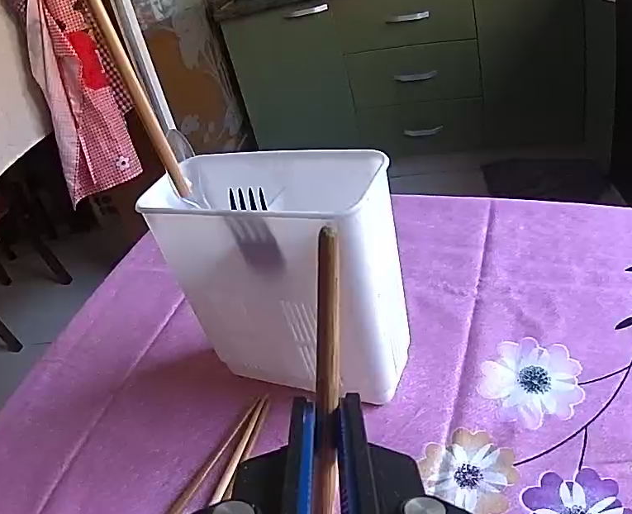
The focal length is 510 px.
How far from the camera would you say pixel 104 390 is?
399 millimetres

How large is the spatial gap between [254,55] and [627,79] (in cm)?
124.8

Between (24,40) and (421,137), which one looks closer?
(24,40)

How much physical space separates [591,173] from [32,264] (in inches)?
96.22

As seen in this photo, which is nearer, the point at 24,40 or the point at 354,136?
the point at 24,40

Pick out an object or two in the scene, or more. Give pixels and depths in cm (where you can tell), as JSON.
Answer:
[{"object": "single chopstick", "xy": [325, 343], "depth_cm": 13.4}, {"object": "tablecloth", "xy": [569, 276], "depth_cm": 38.1}, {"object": "dark fork", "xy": [249, 200]}]

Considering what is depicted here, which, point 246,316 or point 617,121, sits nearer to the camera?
point 246,316

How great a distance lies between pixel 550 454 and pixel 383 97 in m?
1.673

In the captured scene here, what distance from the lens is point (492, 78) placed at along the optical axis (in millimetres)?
1666

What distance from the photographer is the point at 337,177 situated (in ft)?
0.943

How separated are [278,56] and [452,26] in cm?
61.6

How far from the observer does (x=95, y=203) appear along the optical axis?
7.167ft

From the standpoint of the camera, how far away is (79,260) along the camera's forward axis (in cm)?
205.8

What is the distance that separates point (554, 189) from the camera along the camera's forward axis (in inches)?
66.06

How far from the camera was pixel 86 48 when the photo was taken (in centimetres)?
113.0

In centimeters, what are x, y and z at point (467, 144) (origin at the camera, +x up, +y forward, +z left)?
(43.6, 185.9, -57.5)

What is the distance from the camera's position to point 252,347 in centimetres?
33.9

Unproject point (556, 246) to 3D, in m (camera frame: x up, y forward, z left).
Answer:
(0.012, 0.411, -0.210)
